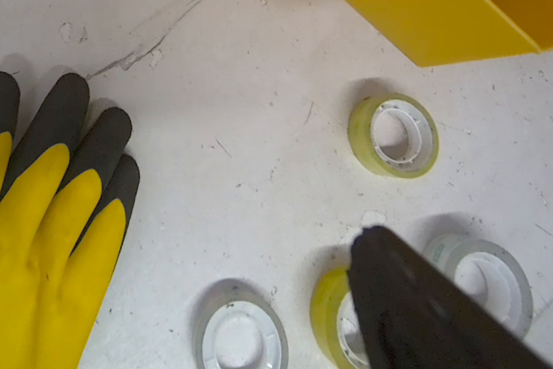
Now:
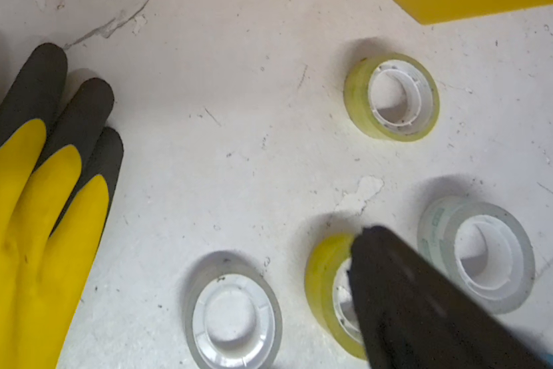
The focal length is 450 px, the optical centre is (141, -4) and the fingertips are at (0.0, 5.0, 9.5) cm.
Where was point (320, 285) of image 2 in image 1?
[325, 316]
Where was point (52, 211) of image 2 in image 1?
[73, 232]
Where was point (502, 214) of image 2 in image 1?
[500, 253]
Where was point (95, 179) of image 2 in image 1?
[113, 203]
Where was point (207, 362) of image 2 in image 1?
out of view
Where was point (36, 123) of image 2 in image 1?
[60, 147]
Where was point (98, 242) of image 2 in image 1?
[115, 264]
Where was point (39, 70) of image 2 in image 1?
[63, 98]
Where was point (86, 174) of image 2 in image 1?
[105, 198]
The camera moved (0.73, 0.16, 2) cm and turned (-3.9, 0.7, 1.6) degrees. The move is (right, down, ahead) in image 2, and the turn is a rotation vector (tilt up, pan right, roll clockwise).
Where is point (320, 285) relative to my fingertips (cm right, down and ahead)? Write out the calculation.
Match in image 1: (325, 316)
Lens distortion: small, but non-square pixels can throw off triangulation
Depth ≈ 21.3 cm
Right of the camera ≈ 8.5 cm
Down from the camera ≈ 12.9 cm
From the fingertips = (right, down, depth) − fingertips = (8.5, 12.9, 21.3) − (0.0, 5.0, 9.5) = (8.5, 7.9, 11.8) cm
Between the fingers? no
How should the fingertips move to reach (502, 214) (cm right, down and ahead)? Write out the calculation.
Match in image 1: (500, 253)
Lens distortion: small
With the camera's turn undone = (500, 253) rotated by (3.9, -0.7, -1.6) degrees = (485, 202)
Shift in x = 485 − 502 = -17 px
Pixels from centre = 485 − 141 = 344 px
Depth = (focal length × move right − pixels from centre × move ahead) / shift = (450 × 0.73 − 344 × 2) / (-17) = (328.5 − 688) / (-17) = -359.5 / (-17) = 21.1 cm
Right of the camera ≈ 17.0 cm
Down from the camera ≈ 9.7 cm
From the fingertips = (right, down, depth) − fingertips = (17.0, 9.7, 21.1) − (0.0, 5.0, 9.5) = (17.0, 4.7, 11.6) cm
Between the fingers? no
